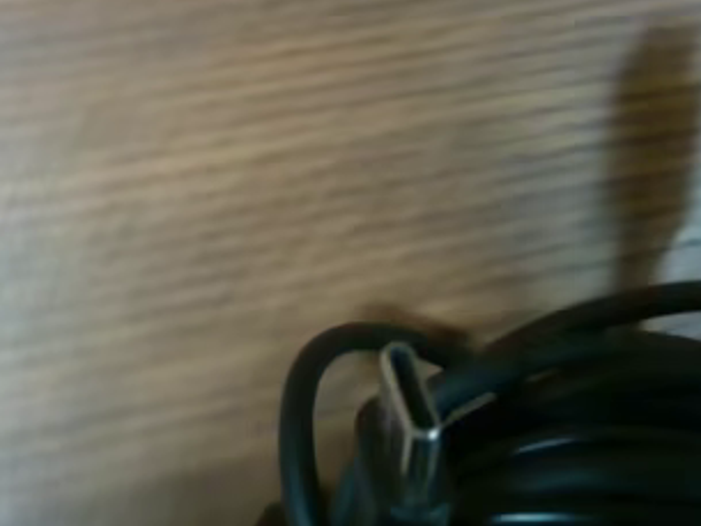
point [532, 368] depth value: 9 cm
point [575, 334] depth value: 9 cm
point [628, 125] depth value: 10 cm
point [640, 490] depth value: 8 cm
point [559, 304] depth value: 10 cm
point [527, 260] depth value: 10 cm
